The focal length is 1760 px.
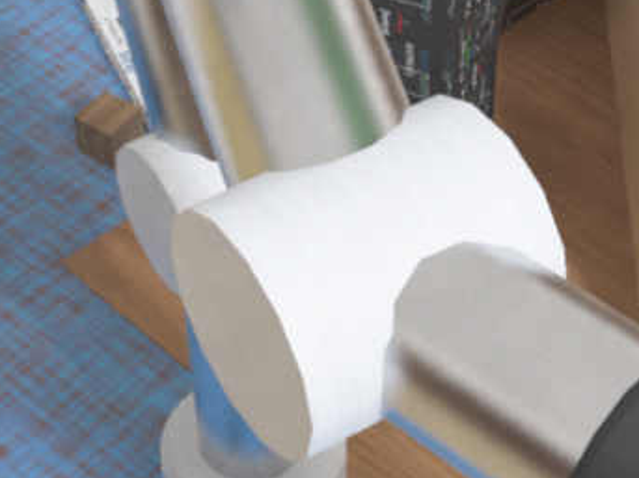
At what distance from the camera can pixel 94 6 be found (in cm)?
98.8

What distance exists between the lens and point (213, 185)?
0.60 meters

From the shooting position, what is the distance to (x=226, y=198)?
1.224ft

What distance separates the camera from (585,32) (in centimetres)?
98.3
